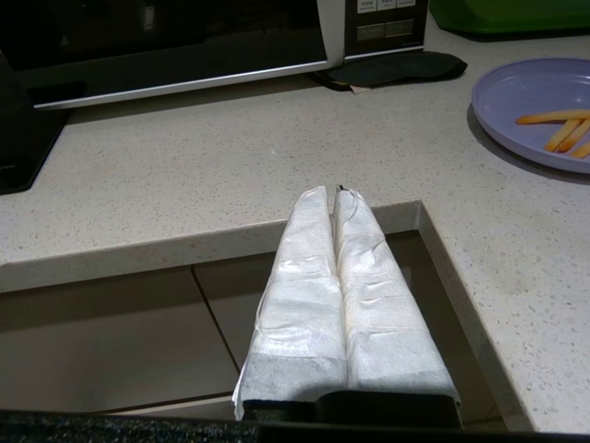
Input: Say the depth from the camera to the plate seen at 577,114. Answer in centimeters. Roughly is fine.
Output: Its depth is about 38 centimeters.
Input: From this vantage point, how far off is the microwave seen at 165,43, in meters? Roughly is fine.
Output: Close to 0.44 meters.
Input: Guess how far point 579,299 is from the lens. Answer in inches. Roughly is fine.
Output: Looks like 10 inches.
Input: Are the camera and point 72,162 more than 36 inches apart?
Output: Nope.
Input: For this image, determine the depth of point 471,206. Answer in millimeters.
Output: Close to 335 millimeters.
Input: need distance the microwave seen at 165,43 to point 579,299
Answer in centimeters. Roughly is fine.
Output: About 46 centimeters apart.
